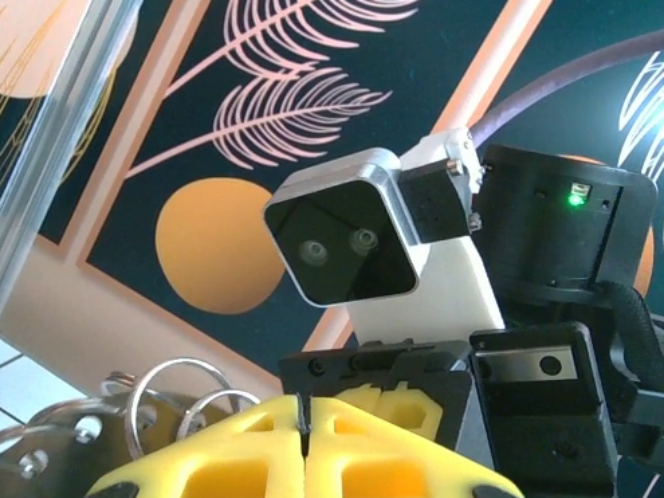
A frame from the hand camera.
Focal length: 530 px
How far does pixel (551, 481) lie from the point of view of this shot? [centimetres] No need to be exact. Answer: That's 16 cm.
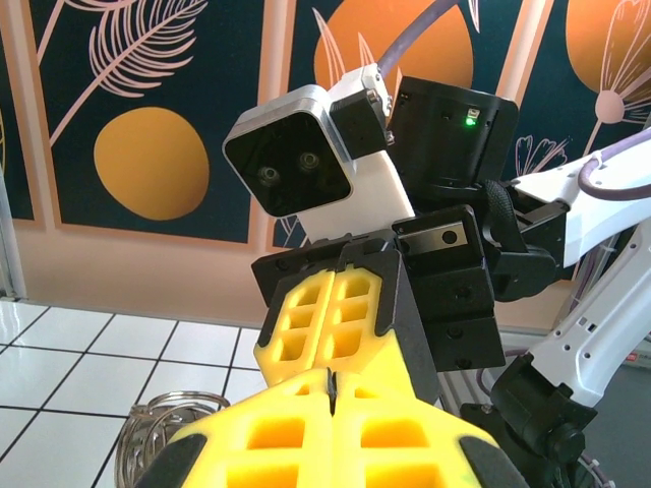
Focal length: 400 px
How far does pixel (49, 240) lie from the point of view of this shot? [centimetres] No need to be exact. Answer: That's 67 cm.
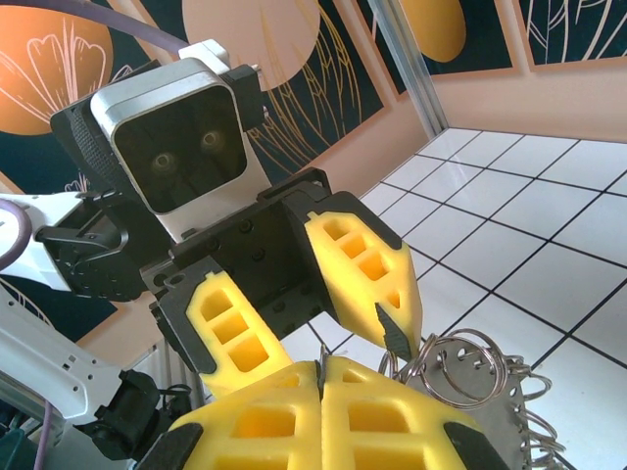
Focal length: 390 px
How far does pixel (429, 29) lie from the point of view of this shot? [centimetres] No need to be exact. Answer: That's 74 cm.
